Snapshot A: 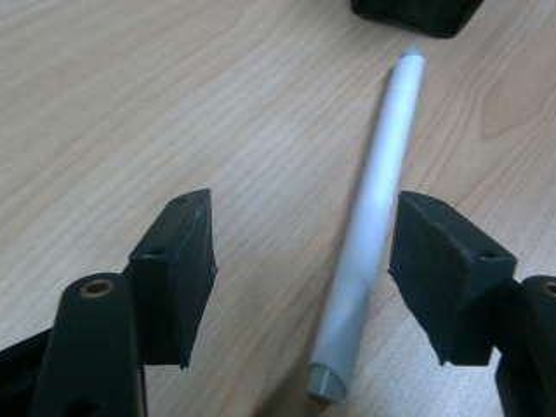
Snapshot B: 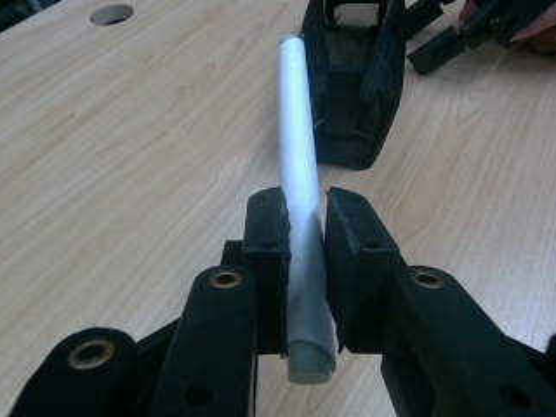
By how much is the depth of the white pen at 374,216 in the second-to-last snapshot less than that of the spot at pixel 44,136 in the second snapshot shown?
6.8 inches.
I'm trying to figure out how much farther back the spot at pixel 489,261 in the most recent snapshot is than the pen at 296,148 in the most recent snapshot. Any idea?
3.1 inches.
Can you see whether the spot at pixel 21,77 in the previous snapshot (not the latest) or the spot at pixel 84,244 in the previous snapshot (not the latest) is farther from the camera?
The spot at pixel 21,77 in the previous snapshot (not the latest).
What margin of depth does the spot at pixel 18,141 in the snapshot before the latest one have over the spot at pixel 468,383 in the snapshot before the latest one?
1.3 inches.
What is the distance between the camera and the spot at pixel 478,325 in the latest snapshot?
2.4 inches.
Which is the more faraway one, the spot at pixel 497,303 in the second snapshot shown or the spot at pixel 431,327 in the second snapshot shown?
The spot at pixel 497,303 in the second snapshot shown.
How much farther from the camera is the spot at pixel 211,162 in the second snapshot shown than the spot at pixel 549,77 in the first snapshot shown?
3.9 inches.
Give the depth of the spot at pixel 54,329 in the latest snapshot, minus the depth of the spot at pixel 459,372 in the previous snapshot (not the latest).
3.6 inches.
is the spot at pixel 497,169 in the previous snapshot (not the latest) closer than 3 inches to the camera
No.
